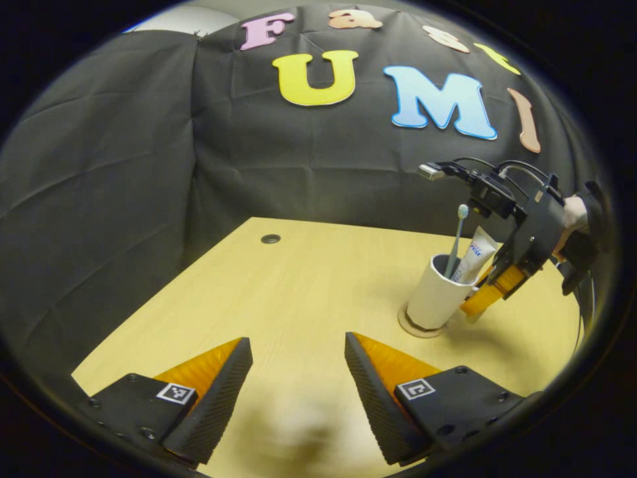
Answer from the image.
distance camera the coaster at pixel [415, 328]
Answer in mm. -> 301 millimeters.
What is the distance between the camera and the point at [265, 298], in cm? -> 37.5 centimeters.
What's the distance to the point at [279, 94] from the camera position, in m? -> 0.649 meters.
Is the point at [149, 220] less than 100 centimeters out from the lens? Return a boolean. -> True
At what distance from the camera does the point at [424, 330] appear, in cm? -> 29.3 centimeters.
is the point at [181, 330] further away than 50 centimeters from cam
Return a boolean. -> False
